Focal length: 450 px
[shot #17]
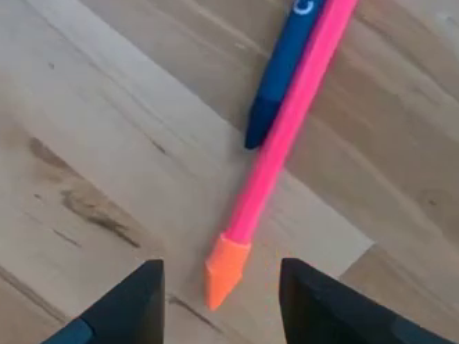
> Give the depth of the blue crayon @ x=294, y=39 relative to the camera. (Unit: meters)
0.130 m
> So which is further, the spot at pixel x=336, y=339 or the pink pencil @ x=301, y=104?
the pink pencil @ x=301, y=104
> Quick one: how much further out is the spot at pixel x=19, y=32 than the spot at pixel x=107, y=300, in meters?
0.062 m
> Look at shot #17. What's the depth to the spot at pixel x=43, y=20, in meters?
0.140 m
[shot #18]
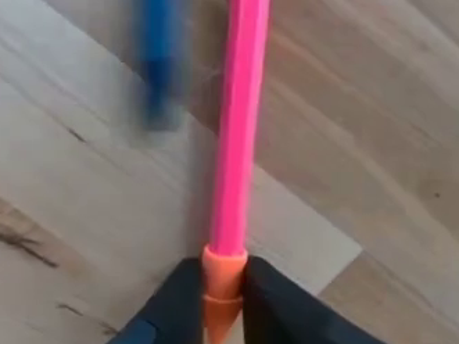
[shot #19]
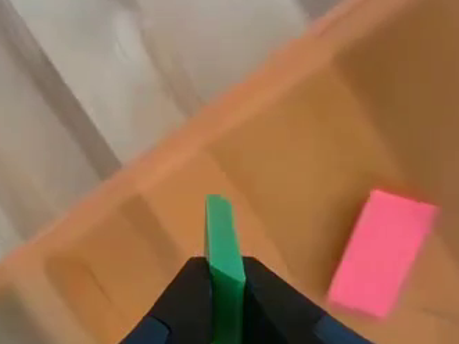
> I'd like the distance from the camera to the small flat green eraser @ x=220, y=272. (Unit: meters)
0.093 m
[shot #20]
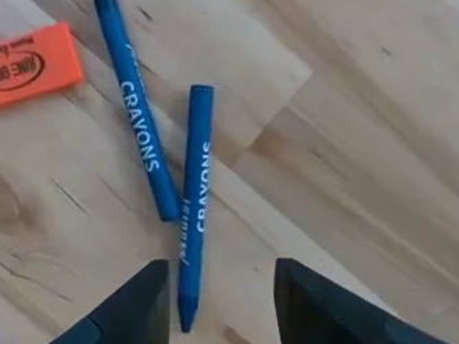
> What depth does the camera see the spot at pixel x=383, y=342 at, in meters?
0.068 m
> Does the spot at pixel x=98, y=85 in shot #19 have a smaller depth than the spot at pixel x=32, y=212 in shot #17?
no
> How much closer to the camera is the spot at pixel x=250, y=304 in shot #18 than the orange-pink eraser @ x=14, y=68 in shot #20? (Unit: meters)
0.060 m
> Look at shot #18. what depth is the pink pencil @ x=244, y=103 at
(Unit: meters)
0.095 m
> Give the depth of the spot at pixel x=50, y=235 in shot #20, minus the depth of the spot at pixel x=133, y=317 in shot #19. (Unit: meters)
-0.039 m
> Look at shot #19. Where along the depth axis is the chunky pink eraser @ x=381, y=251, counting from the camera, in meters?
0.163 m
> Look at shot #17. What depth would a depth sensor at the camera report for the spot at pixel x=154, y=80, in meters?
0.140 m
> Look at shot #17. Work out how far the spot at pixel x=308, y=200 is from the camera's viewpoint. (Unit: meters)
0.142 m
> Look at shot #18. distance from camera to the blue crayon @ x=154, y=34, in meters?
0.095 m
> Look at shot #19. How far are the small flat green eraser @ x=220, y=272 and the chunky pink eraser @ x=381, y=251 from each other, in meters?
0.089 m
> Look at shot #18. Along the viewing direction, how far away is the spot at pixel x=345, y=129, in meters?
0.102 m
